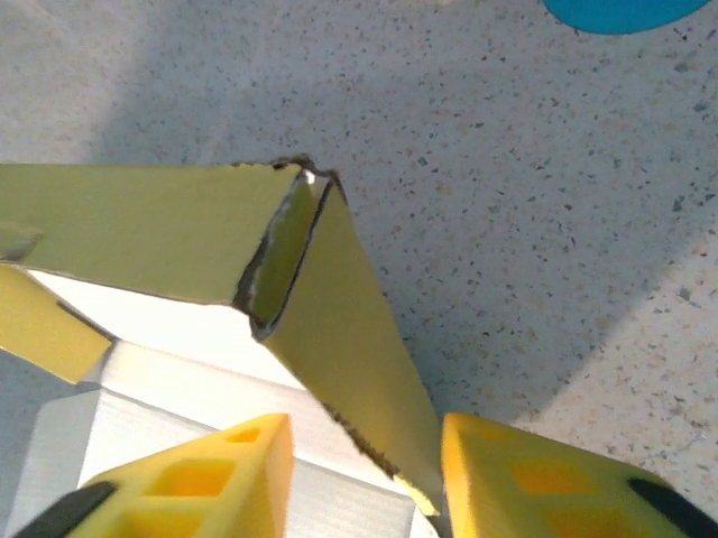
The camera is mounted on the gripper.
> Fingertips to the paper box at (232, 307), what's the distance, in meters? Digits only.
0.05
